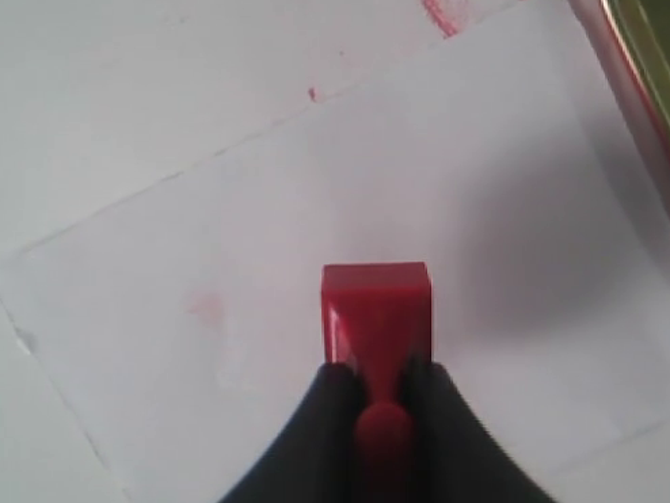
what is distance of the spot at (577,292) to the camera
(Unit: meters) No need to be exact. Digits only.
Answer: 0.16
What is the distance between the camera and the spot at (140,111) in meters? No need to be exact. Digits only.
Answer: 0.15
Depth to the spot at (191,212), please. (Unit: meters) No need to be exact. Digits only.
Answer: 0.16
depth of the spot at (511,109)
(Unit: meters) No need to be exact. Digits only.
Answer: 0.15
What's the camera depth reading for the spot at (248,243) in meters? No need to be exact. Digits only.
Answer: 0.16
How far into the scene is the spot at (87,324), counting from the camera in meters? No need to be exact. Digits only.
Answer: 0.16
